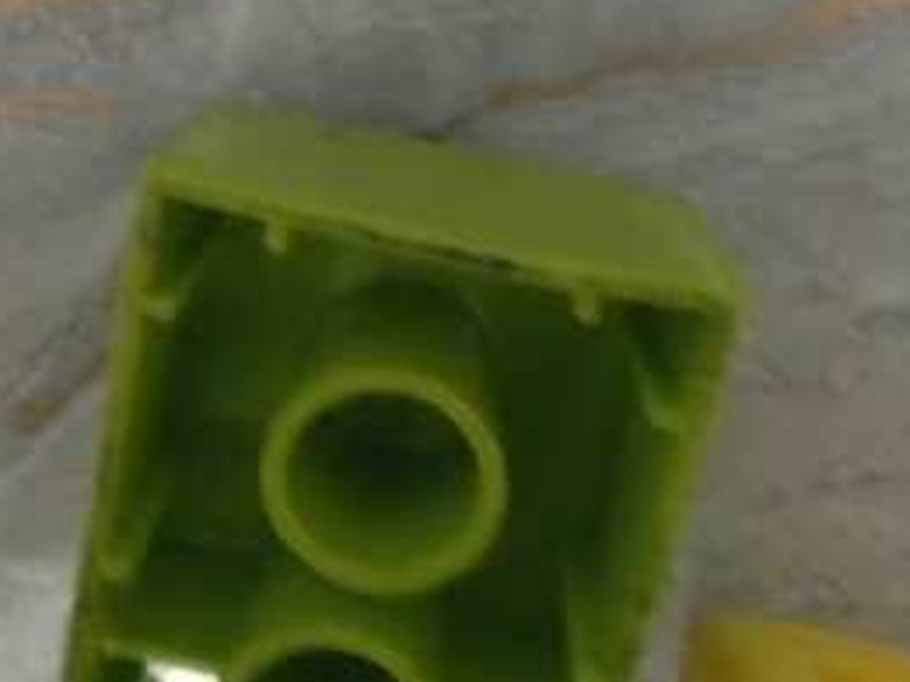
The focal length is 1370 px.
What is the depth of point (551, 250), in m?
0.07
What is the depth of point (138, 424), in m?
0.08
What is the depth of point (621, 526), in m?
0.08
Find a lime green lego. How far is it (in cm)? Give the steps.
Pixel: (418, 368)
Endpoints: (88, 551), (636, 651)
Apparent size = √((636 - 88)² + (651 - 551)²) = 557 px
Real size ≈ 3.1 cm
Distance from the camera = focal length · real size / apparent size = 1370 · 3.1 / 557 = 7.6 cm
